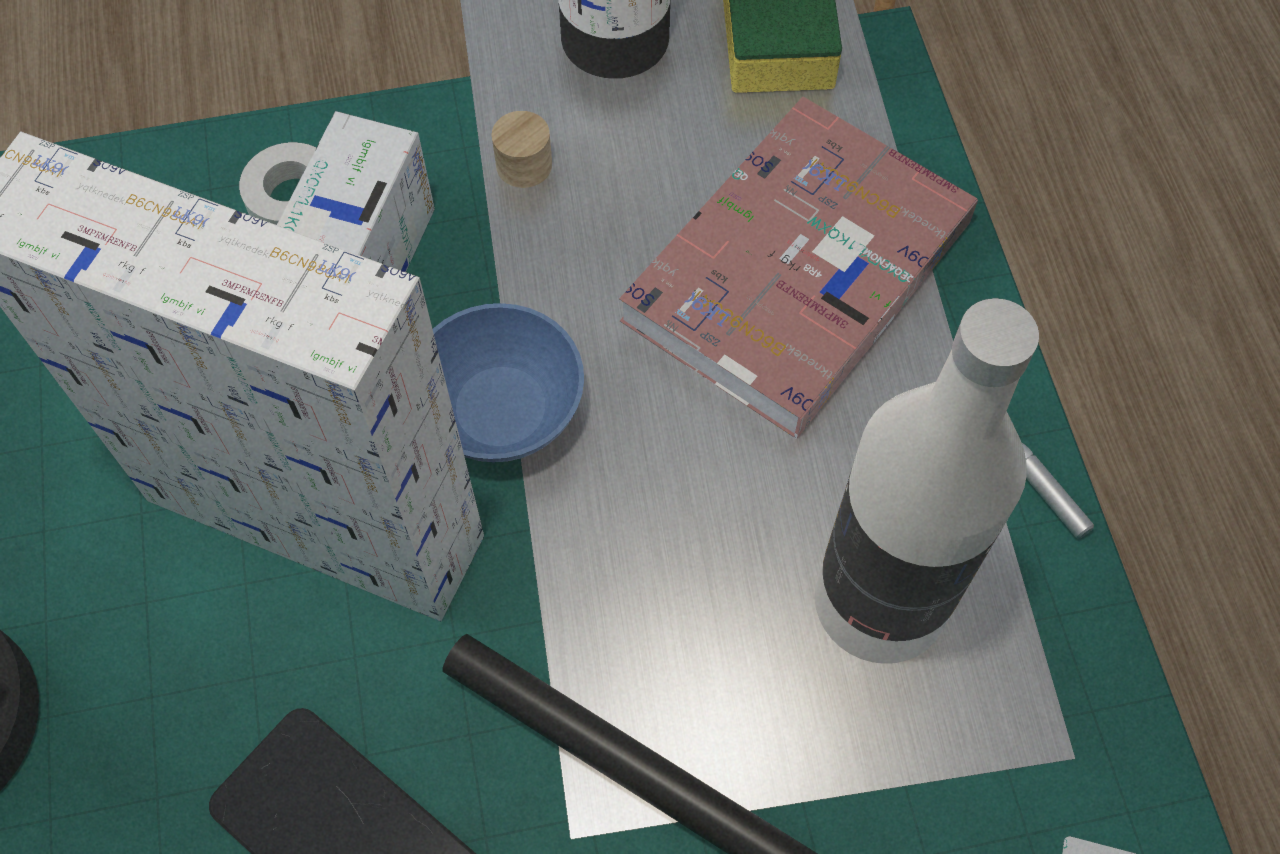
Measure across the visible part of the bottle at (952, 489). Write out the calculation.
Physical span ≈ 7.3 cm
Edges: (862, 437), (1006, 520)
Span in pixels = √((1006 − 862)² + (520 − 437)²) = 166 px
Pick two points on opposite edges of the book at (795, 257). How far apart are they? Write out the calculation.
Physical span ≈ 14.0 cm
Edges: (715, 193), (884, 329)
Span in pixels = √((884 − 715)² + (329 − 193)²) = 217 px
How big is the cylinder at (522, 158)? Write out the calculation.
Physical span ≈ 4.9 cm
Edges: (518, 111), (525, 187)
Span in pixels = √((525 − 518)² + (187 − 111)²) = 76 px
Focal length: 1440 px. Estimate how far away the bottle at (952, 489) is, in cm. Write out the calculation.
Distance = focal length × physical span ÷ span in pixels = 1440 × 7.3 ÷ 166 = 63.3 cm
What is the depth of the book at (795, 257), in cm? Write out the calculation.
Distance = focal length × physical span ÷ span in pixels = 1440 × 14.0 ÷ 217 = 92.9 cm
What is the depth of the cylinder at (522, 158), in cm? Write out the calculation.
Distance = focal length × physical span ÷ span in pixels = 1440 × 4.9 ÷ 76 = 92.8 cm
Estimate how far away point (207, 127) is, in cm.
97.2
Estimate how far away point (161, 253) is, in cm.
59.4
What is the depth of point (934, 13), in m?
2.23
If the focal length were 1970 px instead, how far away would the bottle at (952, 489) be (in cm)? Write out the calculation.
Distance = focal length × physical span ÷ span in pixels = 1970 × 7.3 ÷ 166 = 86.6 cm
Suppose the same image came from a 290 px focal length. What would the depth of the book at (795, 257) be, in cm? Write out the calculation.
Distance = focal length × physical span ÷ span in pixels = 290 × 14.0 ÷ 217 = 18.7 cm
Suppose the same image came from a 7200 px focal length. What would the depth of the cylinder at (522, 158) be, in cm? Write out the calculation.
Distance = focal length × physical span ÷ span in pixels = 7200 × 4.9 ÷ 76 = 464.2 cm
